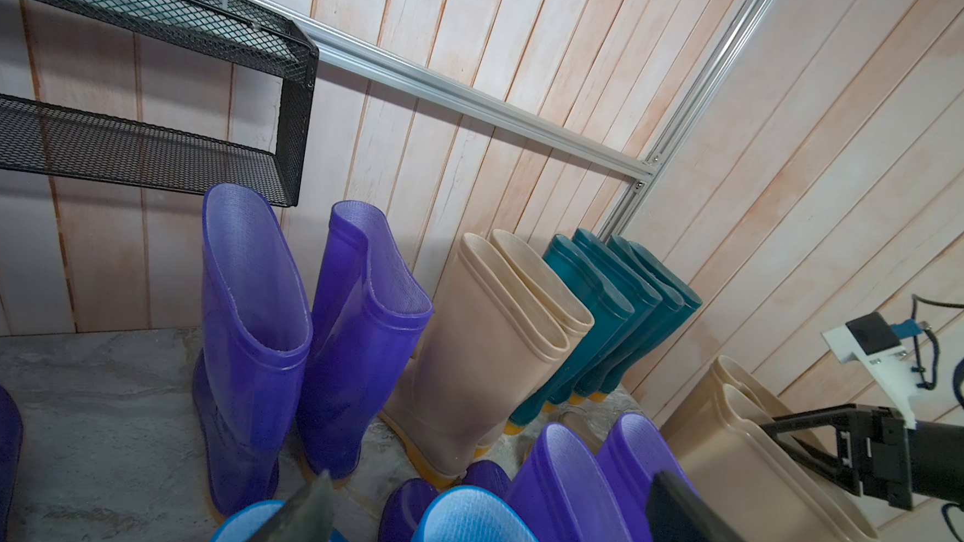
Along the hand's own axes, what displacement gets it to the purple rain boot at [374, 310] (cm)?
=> left by 8.4 centimetres, down by 5.1 centimetres, forward by 16.6 centimetres
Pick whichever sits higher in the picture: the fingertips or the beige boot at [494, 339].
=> the beige boot at [494, 339]
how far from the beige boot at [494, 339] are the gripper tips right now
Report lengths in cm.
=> approx. 25.9 centimetres
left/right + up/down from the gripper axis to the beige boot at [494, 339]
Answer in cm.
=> right by 0.4 centimetres, down by 12.0 centimetres
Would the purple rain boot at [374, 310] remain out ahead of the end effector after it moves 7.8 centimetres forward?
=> yes
